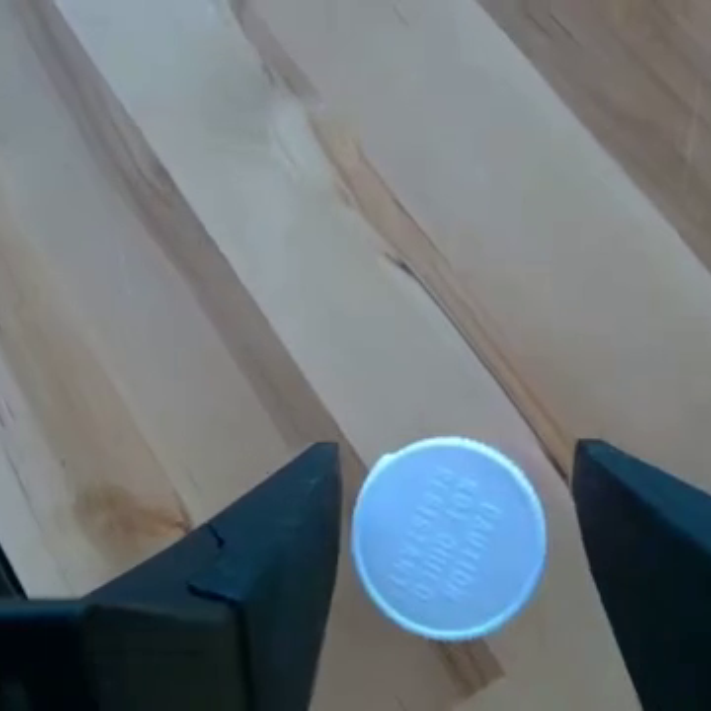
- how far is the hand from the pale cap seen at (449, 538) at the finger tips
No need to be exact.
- 24 millimetres
